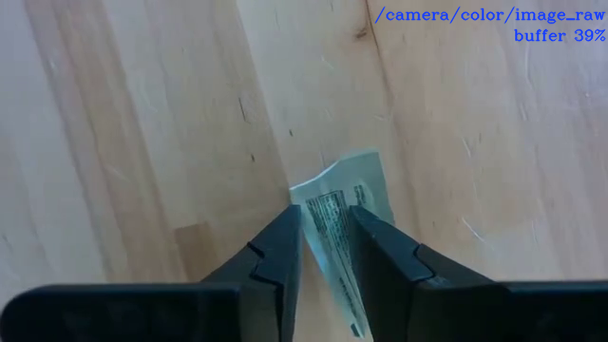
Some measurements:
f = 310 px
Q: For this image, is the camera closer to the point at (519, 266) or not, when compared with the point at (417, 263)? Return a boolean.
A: False
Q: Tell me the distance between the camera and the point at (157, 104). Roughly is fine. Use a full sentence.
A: The point at (157, 104) lies at roughly 11 cm from the camera.
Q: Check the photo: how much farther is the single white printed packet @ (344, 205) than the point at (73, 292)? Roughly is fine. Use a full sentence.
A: The depth of the single white printed packet @ (344, 205) minus the depth of the point at (73, 292) comes out to 7 cm.
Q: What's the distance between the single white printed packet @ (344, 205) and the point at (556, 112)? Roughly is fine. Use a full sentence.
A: A string stretched from the single white printed packet @ (344, 205) to the point at (556, 112) would measure 9 cm.
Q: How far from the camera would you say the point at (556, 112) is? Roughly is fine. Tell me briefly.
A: The point at (556, 112) is at a depth of 11 cm.
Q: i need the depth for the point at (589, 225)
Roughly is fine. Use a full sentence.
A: Seen from the camera, the point at (589, 225) lies at a depth of 11 cm.
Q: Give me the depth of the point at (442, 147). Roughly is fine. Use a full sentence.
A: The point at (442, 147) has a depth from the camera of 11 cm.
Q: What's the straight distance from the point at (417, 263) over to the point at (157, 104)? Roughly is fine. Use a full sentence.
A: distance from the point at (417, 263) to the point at (157, 104) is roughly 9 cm
